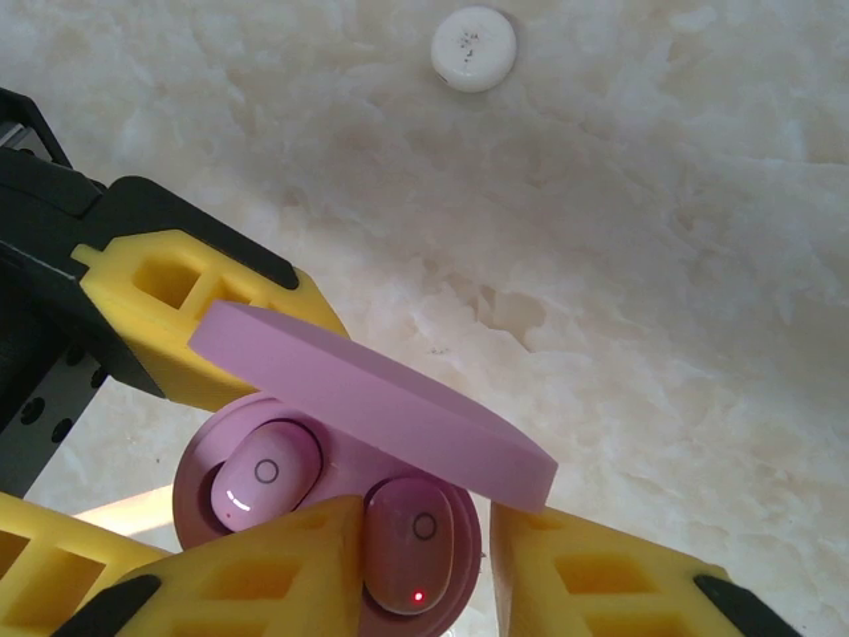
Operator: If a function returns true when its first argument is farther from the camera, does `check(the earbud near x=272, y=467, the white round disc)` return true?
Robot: No.
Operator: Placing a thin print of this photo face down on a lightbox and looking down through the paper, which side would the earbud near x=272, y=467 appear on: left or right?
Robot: Right.
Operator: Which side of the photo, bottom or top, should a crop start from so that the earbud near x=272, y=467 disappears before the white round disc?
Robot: Bottom.
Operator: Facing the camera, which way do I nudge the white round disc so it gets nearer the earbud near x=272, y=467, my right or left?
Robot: Right.
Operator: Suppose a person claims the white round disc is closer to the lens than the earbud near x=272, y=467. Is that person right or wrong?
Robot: Wrong.
